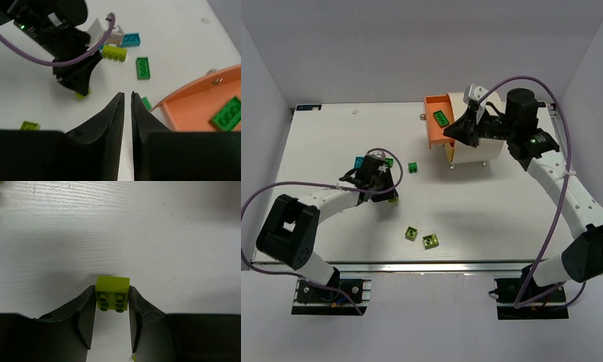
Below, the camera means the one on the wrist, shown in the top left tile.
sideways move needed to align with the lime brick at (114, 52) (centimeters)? 5.4 cm left.
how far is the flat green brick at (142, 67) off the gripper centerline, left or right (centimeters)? 2.1 cm right.
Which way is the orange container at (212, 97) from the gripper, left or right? Right.
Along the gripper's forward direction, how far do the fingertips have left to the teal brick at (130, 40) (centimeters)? 35.7 cm.
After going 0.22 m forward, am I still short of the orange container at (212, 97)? No.
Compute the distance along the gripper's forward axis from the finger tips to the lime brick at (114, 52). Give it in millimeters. 299 mm.
